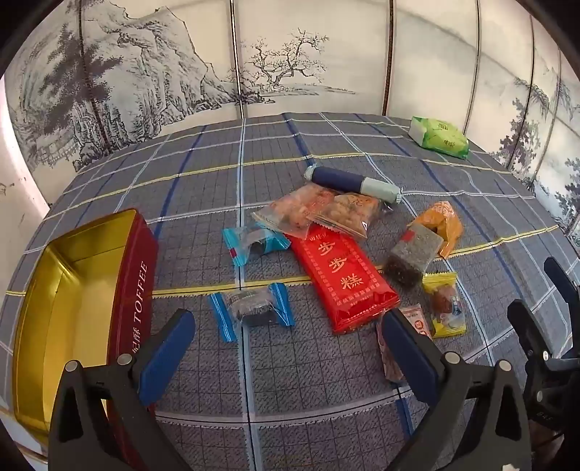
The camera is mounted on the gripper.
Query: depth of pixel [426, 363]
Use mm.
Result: ~61mm
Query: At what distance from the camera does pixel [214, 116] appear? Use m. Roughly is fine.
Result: ~0.60m
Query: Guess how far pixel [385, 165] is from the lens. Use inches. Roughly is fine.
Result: ~13in
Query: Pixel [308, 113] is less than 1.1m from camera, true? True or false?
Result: true
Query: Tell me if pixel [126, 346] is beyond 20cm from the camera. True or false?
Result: false
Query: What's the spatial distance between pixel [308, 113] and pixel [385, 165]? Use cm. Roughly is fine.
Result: ~32cm
